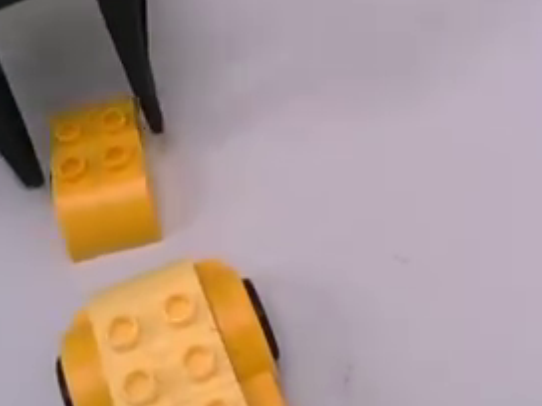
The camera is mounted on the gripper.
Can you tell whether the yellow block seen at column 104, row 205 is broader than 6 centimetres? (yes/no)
no
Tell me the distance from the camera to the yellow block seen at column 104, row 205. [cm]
26.3
